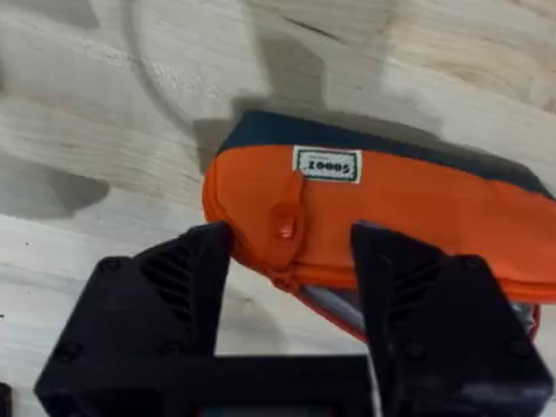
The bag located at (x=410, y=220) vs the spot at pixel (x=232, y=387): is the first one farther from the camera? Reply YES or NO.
YES.

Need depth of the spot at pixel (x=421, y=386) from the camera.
Around 4.0 inches.

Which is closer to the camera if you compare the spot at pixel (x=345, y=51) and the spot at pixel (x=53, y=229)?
The spot at pixel (x=345, y=51).

